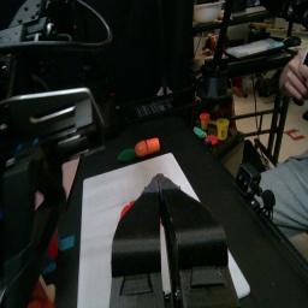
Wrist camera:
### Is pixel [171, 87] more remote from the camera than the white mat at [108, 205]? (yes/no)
Yes

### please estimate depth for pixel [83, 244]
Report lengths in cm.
36.6 cm

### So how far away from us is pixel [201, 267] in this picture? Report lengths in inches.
2.8 in

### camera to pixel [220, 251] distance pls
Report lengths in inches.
2.8 in

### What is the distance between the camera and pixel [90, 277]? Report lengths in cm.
32.0 cm

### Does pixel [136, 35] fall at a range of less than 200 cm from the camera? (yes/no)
Yes

